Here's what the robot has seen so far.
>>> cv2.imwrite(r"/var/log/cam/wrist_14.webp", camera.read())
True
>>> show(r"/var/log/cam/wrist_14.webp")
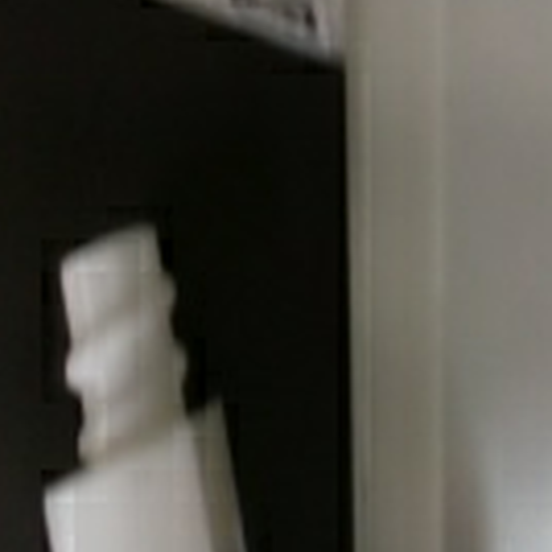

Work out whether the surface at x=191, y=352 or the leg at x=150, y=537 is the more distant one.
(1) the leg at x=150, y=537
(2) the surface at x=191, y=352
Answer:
2
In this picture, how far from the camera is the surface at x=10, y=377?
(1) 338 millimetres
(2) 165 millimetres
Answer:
2
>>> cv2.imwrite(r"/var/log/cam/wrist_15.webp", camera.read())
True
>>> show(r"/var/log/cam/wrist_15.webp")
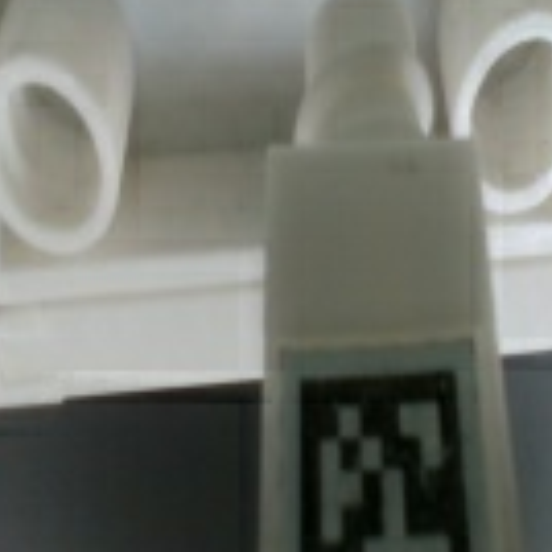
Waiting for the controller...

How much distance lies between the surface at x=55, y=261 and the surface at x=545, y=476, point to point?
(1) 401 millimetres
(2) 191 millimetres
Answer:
2
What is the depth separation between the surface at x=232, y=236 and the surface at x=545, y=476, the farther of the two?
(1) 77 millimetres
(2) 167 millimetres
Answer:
1
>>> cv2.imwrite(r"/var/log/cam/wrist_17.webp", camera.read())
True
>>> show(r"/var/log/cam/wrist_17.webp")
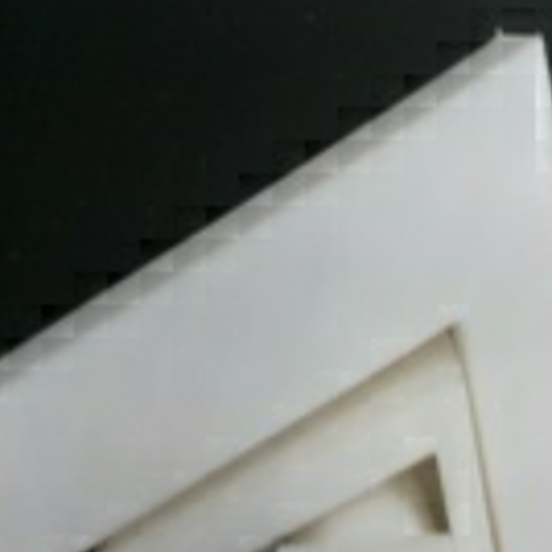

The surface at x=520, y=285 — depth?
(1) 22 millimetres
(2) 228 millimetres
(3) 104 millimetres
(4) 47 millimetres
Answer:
3
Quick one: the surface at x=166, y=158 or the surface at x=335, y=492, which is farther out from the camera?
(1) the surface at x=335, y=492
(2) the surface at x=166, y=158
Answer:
2
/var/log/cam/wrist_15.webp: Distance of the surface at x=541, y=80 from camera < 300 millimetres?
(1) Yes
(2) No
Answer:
1
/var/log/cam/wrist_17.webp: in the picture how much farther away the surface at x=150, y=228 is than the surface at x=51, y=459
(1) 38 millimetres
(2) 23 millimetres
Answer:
2
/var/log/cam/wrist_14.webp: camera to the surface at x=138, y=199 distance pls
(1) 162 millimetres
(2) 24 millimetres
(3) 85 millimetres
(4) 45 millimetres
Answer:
1
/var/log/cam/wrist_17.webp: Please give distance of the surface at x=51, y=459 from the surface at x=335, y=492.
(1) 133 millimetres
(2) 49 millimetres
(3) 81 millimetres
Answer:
2
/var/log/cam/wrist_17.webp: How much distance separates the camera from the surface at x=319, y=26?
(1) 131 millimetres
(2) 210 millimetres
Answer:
1
